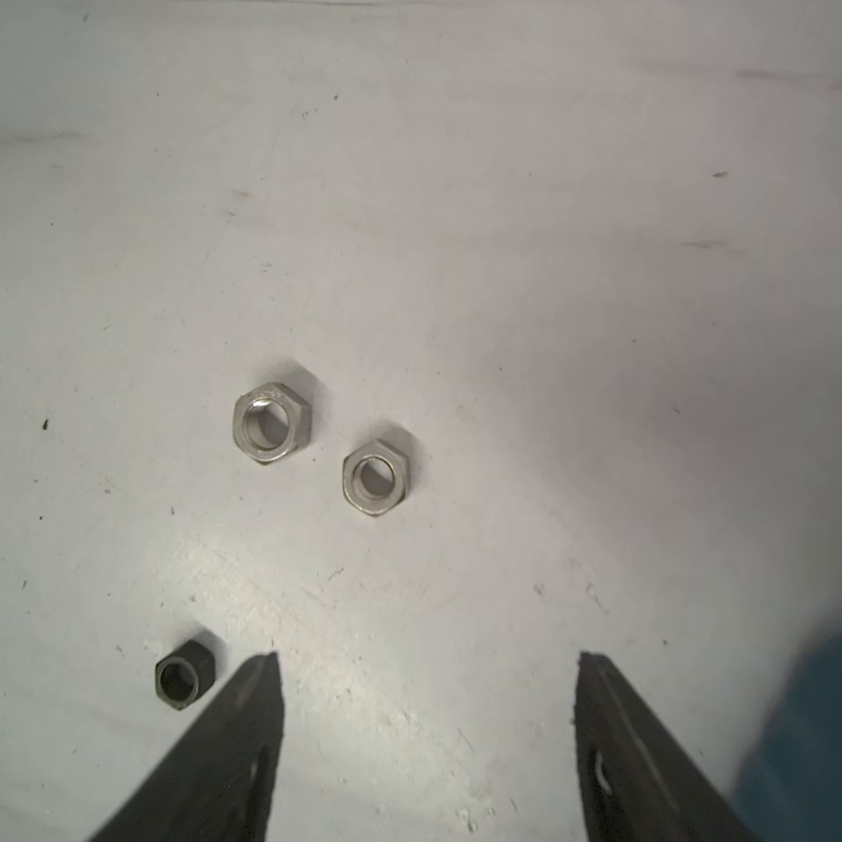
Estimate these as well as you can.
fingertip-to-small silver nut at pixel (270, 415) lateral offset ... Left by 0.059 m.
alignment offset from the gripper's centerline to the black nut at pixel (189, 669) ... Left by 0.085 m, down by 0.071 m.
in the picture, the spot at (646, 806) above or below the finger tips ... Below.
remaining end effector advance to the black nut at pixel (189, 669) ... 0.055 m.
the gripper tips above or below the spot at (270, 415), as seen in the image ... Below.
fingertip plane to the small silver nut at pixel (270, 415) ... 0.095 m.
